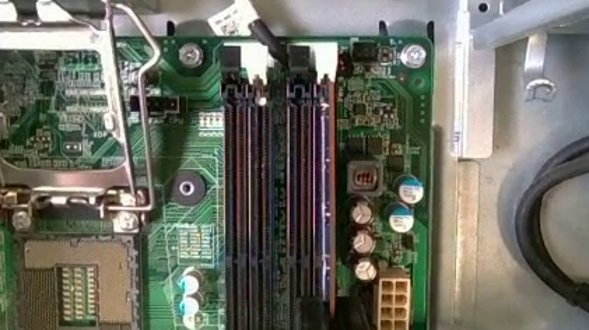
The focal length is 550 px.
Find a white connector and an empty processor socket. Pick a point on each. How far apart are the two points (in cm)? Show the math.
White connector: pixel (392, 308), depth ≈ 17.3 cm
Empty processor socket: pixel (74, 290), depth ≈ 18.6 cm
Offset across the image ≈ 10.5 cm
Depth offset = 18.6 - 17.3 = 1.3 cm
Total distance = √(offset across the image² + depth offset²) = √(10.5² + 1.3²) = 10.6 cm
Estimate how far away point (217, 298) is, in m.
0.186
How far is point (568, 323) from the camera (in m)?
0.197
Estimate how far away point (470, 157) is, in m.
0.185
